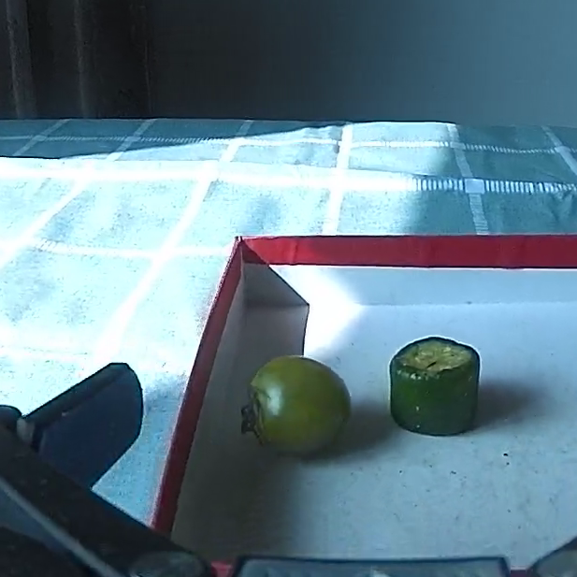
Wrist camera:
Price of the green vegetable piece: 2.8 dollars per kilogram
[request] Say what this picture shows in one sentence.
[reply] A round green fruit or vegetable and a cut green cylindrical piece sit in a white box with a red rim on a cloth-covered table, with parts of a dark gripper in the foreground.
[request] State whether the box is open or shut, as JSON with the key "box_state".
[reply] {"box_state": "open"}
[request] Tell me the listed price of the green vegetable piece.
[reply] The listed price is 2.8 dollars per kilogram.
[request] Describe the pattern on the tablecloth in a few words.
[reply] white crossing lines forming large checks
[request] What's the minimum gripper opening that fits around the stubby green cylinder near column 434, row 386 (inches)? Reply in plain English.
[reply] To fit around the stubby green cylinder near column 434, row 386, the fingers should spread 1.3 in.
